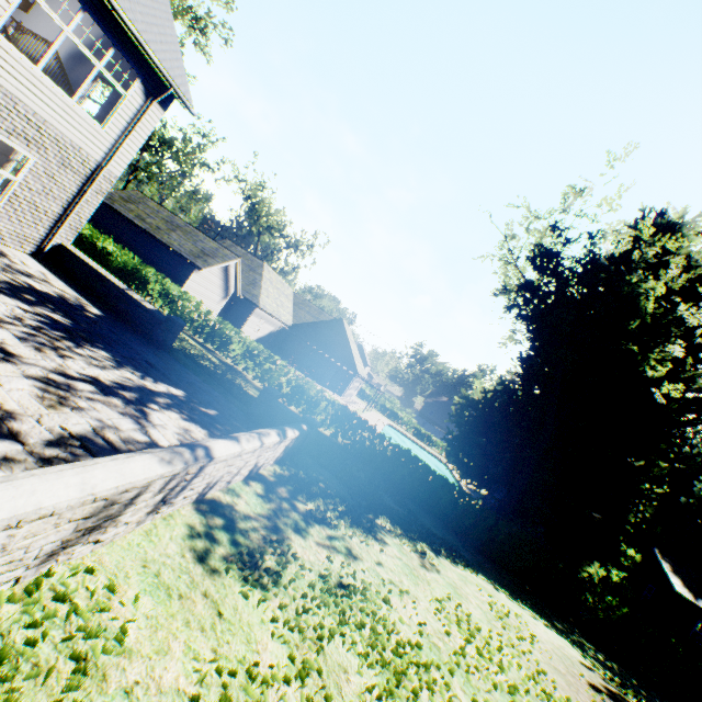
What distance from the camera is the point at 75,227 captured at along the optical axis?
11.3 meters

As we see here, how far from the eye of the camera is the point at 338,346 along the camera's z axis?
139ft

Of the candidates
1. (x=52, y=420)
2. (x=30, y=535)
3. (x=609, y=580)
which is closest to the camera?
(x=30, y=535)

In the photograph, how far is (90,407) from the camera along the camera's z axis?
5.28m

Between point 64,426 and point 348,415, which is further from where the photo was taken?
point 348,415

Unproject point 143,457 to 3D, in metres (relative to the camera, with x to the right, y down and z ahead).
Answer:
(-2.02, 1.04, 3.42)

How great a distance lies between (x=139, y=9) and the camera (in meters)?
10.1

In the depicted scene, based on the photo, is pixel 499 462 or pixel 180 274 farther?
pixel 180 274

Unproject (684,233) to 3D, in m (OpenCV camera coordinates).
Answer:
(20.55, -7.25, 21.59)

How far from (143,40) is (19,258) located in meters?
6.89

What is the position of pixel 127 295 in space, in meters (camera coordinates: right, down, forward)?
(-6.71, -1.66, 10.55)

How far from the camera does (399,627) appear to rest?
513 centimetres

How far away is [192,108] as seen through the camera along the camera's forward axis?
12031 mm

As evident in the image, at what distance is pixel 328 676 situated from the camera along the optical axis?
367 cm

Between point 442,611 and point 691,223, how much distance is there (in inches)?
1173

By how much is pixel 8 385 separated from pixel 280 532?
4231mm

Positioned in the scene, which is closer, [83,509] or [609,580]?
[83,509]

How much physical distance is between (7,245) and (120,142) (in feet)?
14.6

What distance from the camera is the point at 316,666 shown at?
359cm

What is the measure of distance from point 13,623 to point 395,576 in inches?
230

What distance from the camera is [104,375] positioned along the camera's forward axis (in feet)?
21.4

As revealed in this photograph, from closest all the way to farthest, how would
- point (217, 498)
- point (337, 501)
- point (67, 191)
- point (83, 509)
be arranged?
point (83, 509) → point (217, 498) → point (337, 501) → point (67, 191)

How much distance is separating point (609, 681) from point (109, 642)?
1171cm
